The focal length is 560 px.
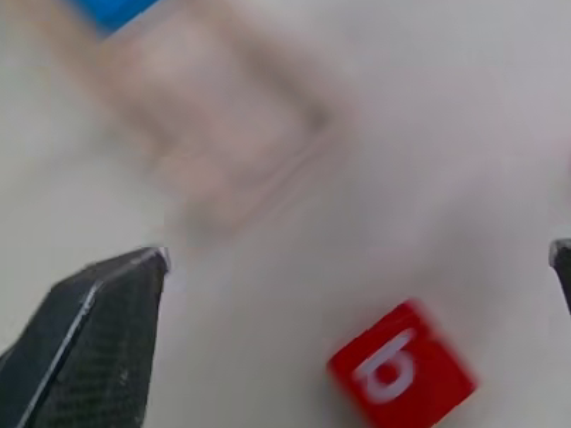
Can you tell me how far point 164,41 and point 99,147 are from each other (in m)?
0.04

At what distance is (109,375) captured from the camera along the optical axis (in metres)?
0.07

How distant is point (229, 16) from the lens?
189 millimetres

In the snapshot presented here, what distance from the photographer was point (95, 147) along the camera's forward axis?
179mm

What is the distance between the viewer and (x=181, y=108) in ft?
0.59

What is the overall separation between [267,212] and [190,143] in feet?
0.11

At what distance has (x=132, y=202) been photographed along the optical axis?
0.17 m

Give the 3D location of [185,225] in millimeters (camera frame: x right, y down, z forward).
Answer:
(-30, 3, 170)

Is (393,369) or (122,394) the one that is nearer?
(122,394)

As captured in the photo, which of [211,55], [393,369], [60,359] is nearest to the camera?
[60,359]

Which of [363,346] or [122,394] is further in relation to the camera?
[363,346]

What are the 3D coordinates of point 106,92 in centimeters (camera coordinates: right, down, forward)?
(-5.7, -3.9, 18.2)

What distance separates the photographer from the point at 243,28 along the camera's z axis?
18.7 cm

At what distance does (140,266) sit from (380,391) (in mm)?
79

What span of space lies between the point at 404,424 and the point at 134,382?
7.9 centimetres

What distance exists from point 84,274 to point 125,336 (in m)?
0.01

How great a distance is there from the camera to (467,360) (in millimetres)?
146

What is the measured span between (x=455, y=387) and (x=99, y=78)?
14.3 centimetres

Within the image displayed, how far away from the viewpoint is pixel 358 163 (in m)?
0.17

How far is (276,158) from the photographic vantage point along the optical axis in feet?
0.57

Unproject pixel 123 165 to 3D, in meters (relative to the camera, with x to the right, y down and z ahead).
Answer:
(-0.050, -0.015, 0.177)

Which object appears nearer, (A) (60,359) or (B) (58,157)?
(A) (60,359)

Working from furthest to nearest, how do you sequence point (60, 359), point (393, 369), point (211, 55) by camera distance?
point (211, 55) → point (393, 369) → point (60, 359)
